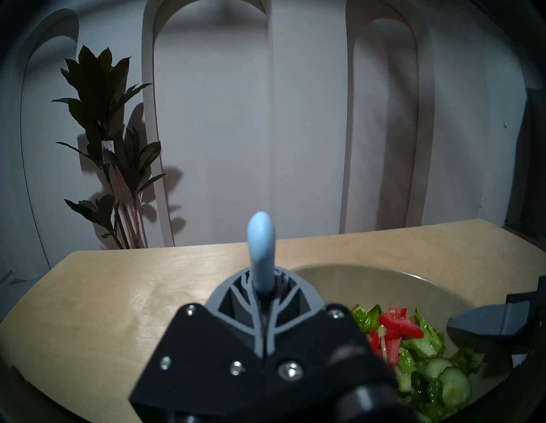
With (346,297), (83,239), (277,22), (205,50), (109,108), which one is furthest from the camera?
(83,239)

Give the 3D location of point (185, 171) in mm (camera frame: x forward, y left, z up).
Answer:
(1465, 594, 281)

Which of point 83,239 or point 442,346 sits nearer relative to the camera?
point 442,346

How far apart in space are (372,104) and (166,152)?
5.252 feet

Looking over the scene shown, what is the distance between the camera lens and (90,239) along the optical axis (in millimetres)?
1368

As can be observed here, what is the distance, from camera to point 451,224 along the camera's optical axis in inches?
21.15

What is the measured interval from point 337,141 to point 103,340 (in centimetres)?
149.2

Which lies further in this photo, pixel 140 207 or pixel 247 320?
pixel 140 207

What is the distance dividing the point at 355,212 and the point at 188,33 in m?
1.849

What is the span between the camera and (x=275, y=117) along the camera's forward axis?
1292mm

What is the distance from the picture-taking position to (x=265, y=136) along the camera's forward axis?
145.3cm

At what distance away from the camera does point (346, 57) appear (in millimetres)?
1222

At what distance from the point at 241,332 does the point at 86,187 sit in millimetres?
1666

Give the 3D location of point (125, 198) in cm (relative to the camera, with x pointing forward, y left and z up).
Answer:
(117.2, 85.9, 6.7)

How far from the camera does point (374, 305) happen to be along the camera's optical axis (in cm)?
21.0

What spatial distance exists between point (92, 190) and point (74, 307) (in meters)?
1.317

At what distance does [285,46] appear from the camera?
3.816ft

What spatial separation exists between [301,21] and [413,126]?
124.5 cm

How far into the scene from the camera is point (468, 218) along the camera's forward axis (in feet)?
5.768

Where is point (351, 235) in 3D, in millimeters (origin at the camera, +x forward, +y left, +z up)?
(499, -204, -62)

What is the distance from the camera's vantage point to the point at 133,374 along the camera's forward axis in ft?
0.596

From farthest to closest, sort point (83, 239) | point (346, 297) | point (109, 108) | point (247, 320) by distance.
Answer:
point (83, 239) > point (109, 108) > point (346, 297) > point (247, 320)
